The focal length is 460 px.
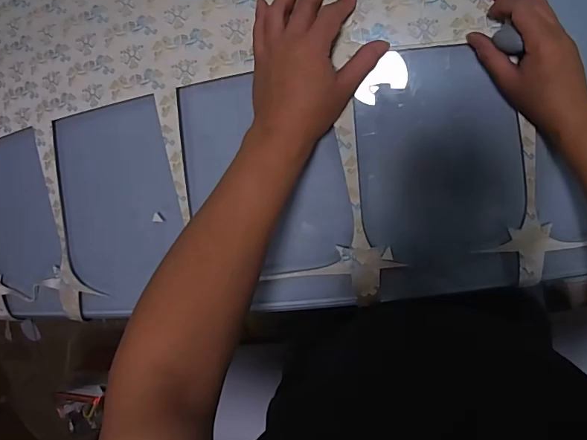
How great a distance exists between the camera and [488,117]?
43.2 centimetres

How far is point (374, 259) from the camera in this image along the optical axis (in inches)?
18.33

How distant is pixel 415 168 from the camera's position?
438 millimetres

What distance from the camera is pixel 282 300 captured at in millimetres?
503

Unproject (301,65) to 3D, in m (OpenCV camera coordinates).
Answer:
(0.006, -0.135, 0.385)

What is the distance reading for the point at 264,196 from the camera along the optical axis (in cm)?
37.2

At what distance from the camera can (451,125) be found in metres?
0.43

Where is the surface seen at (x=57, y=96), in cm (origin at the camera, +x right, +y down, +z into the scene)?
(-29.2, -14.9, 49.4)

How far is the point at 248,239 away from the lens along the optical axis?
360 mm

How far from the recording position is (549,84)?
0.34 meters

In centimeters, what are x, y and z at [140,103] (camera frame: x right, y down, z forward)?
(-17.1, -12.8, 47.6)

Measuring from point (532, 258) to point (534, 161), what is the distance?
10.2cm

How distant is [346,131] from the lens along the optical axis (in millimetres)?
445

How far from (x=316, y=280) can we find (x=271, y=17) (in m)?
0.27
